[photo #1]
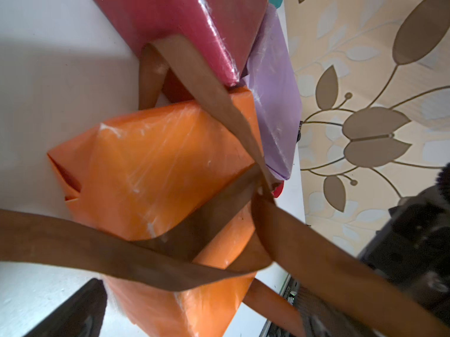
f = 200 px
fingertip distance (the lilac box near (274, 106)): 0.178 metres
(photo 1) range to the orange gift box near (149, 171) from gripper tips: 0.058 metres
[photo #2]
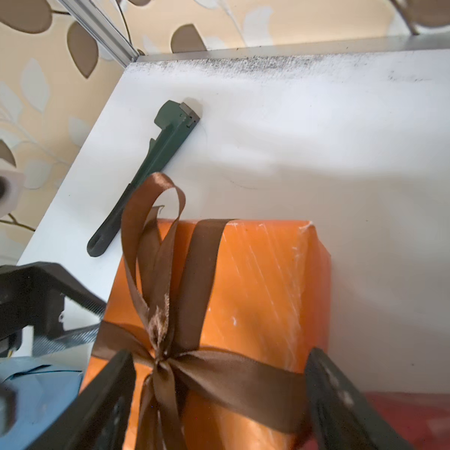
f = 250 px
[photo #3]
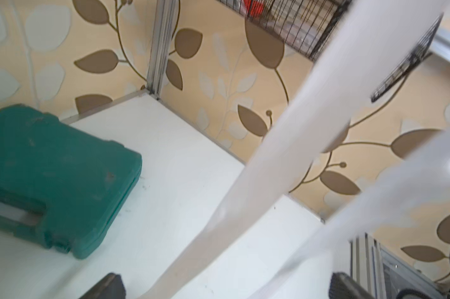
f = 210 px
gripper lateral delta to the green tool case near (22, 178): 0.295 metres to the left
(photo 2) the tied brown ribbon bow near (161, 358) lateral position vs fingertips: 0.029 metres to the left
